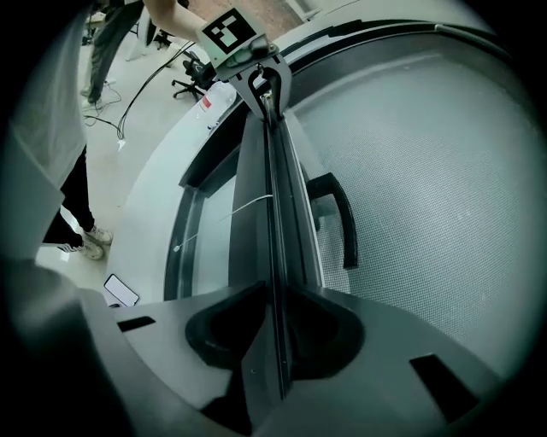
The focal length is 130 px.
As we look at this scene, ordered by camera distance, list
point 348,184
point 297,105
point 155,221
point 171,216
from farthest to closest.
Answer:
1. point 171,216
2. point 155,221
3. point 297,105
4. point 348,184

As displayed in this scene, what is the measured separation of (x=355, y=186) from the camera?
0.167 m

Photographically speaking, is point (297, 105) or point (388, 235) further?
point (297, 105)

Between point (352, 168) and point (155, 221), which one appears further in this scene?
point (155, 221)

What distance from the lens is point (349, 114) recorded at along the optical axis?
21.2 centimetres

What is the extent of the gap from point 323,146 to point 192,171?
660mm

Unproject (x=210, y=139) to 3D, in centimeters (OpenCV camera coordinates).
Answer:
(-27.2, -33.6, 45.9)

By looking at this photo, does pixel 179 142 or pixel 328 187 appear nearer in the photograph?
pixel 328 187

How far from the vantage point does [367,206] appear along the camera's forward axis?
151 millimetres

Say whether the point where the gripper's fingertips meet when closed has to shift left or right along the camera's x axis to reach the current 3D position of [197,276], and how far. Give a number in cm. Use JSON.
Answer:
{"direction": "left", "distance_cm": 35.4}

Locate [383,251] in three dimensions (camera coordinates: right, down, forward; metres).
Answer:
(0.127, 0.038, 0.124)

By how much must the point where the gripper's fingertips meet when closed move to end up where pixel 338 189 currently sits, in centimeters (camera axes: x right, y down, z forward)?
(8.4, -9.0, 3.9)

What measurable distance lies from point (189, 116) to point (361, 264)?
138.8 cm

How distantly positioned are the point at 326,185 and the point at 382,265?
0.414 feet

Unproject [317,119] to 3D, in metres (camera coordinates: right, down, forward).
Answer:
(0.104, -0.249, 0.265)

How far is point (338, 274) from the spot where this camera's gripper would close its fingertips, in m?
0.094

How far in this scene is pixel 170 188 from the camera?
616 mm

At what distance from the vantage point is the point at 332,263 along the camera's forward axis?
149mm

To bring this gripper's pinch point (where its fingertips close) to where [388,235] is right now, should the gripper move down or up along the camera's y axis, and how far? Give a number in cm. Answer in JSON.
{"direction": "up", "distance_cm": 3.4}

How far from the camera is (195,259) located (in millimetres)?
577

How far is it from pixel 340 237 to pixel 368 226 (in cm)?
4.0

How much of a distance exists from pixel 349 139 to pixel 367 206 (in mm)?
137

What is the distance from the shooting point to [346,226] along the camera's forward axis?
5.27 inches

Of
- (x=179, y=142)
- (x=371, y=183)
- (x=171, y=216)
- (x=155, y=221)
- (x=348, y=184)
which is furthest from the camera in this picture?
(x=179, y=142)

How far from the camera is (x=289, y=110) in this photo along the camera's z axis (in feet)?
1.169

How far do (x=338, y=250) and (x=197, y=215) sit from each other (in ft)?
2.444

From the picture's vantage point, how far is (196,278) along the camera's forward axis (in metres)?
0.526
